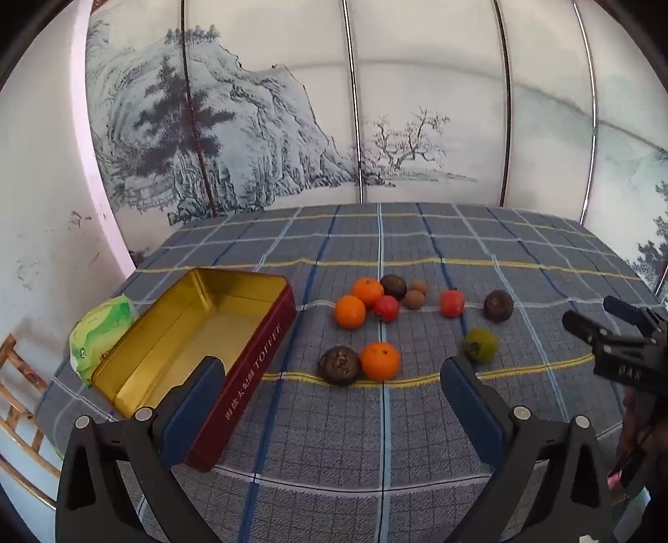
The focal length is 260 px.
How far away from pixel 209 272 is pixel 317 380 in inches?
8.85

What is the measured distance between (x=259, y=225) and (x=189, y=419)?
1.873ft

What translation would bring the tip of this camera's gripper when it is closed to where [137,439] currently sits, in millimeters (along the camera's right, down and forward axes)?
(-55, 9, -84)

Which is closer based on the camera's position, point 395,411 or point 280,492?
point 280,492

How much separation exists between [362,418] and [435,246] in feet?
1.101

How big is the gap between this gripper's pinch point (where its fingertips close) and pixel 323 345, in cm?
14.4

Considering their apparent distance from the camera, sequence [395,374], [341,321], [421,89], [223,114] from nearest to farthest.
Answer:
[395,374]
[341,321]
[421,89]
[223,114]

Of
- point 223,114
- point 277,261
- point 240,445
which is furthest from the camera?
point 223,114

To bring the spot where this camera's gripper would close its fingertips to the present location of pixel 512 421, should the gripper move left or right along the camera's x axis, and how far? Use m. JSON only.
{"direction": "right", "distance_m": 0.054}

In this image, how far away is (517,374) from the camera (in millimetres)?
202

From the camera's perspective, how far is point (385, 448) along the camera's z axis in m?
0.171

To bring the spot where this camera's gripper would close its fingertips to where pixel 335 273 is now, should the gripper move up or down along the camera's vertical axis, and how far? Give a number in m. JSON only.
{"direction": "up", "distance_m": 0.050}

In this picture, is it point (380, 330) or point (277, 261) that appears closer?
point (380, 330)

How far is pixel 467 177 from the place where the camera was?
26.84 inches

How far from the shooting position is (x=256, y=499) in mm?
138

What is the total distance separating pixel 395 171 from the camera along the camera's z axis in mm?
713

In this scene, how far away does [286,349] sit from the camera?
26.9cm

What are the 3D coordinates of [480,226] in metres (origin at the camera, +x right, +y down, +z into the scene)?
(0.331, -0.128, 0.495)

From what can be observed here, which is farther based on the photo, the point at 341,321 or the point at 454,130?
the point at 454,130

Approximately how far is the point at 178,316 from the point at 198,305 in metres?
0.035

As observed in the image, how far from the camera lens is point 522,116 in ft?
1.698

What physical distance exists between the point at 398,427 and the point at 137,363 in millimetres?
309

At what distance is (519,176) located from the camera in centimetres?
63.9

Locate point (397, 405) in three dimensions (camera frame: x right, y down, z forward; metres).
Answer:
(0.057, 0.106, 0.202)

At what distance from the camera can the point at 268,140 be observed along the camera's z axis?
66.0 cm

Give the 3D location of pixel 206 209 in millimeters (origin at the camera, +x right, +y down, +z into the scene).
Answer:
(-427, -253, 774)

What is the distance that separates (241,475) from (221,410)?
0.192ft
